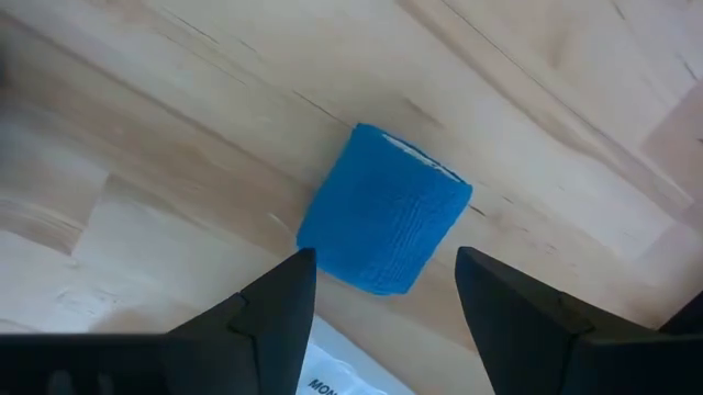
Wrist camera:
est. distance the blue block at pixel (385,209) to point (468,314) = 4 centimetres
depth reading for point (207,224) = 15 centimetres
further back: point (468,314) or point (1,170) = point (1,170)
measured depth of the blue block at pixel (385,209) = 12 centimetres
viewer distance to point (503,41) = 14 centimetres
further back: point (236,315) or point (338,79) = point (338,79)
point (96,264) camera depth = 15 centimetres
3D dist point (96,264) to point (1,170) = 5 centimetres
